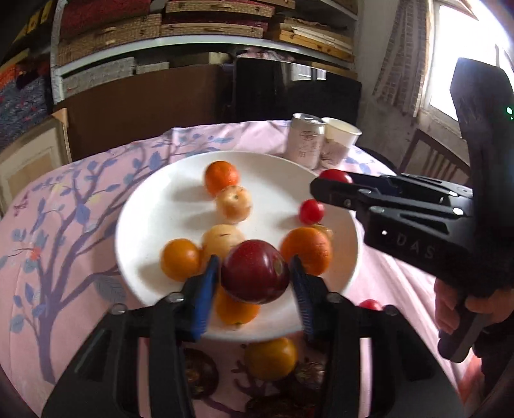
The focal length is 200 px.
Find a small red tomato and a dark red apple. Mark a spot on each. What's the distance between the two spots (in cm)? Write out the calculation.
Small red tomato: at (311, 211), depth ≈ 21.8 cm
Dark red apple: at (255, 272), depth ≈ 9.8 cm
Offset across the image ≈ 7.1 cm
Depth offset = 21.8 − 9.8 = 12.0 cm
Straight-line distance = √(offset across the image² + depth offset²) = √(7.1² + 12.0²) = 13.9 cm
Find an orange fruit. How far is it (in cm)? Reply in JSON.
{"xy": [271, 358], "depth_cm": 10.1}
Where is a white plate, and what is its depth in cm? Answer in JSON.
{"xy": [154, 205], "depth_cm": 21.4}
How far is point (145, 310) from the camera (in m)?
0.072
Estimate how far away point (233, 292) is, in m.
0.102
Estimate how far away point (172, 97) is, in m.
0.773
